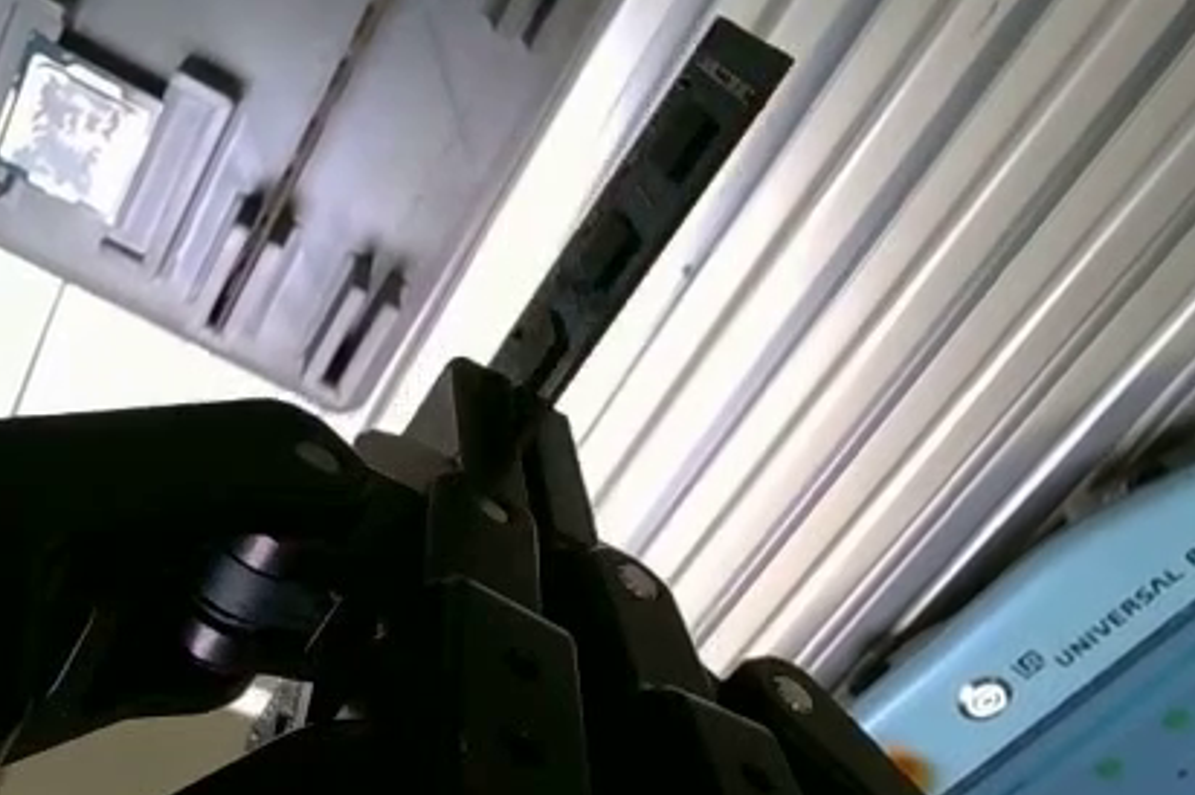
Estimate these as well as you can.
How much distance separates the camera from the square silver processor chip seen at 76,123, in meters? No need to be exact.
0.30m.
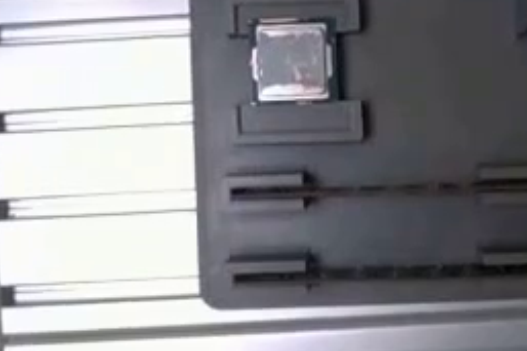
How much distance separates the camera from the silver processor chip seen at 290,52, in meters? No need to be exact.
0.35m.
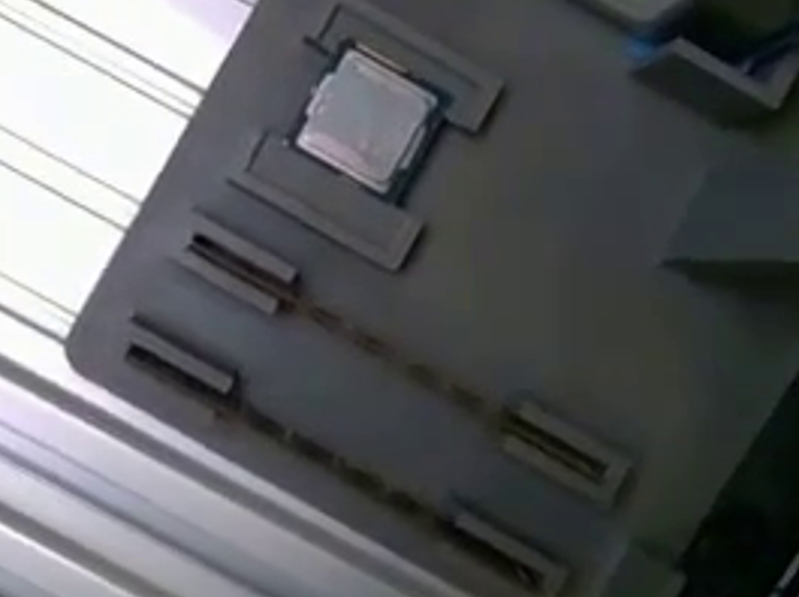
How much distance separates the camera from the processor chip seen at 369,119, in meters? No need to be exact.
0.34m.
